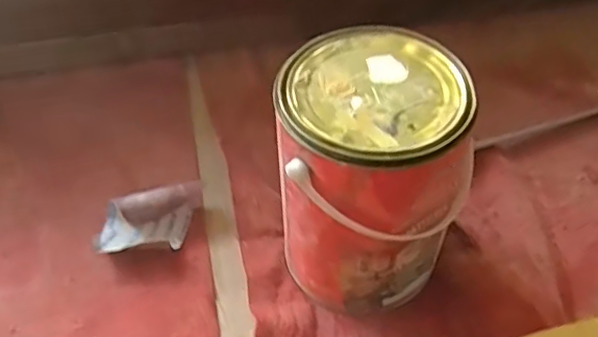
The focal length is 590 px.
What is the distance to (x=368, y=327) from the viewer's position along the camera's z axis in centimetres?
62.7

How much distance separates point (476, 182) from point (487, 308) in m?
0.183

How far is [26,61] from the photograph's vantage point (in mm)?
882

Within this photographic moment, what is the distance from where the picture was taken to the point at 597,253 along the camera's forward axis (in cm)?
68.6

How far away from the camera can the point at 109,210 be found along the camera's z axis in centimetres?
71.9

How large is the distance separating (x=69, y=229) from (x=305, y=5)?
471 millimetres

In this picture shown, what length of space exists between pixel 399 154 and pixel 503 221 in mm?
320

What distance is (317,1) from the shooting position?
2.956ft

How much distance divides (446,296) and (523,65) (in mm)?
428

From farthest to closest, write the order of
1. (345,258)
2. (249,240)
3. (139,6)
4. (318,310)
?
(139,6)
(249,240)
(318,310)
(345,258)

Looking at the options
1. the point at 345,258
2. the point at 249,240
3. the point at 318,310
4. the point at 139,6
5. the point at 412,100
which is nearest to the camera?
the point at 412,100

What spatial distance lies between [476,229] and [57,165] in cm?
55.2

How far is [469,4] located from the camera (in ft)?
3.291

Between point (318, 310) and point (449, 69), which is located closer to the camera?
point (449, 69)

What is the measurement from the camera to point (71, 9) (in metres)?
0.799

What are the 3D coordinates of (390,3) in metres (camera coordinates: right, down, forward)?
(0.147, -0.264, 0.945)

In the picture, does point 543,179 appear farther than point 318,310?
Yes

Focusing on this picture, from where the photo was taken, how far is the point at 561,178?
76.2 cm

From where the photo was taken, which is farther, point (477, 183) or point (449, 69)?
point (477, 183)

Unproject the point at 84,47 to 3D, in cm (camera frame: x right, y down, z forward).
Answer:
(-31.7, -17.9, 88.1)

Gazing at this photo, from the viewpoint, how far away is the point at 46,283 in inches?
26.15

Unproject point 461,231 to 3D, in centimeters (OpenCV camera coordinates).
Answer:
(19.7, 7.6, 70.5)

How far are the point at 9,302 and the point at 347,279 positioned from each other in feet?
1.227
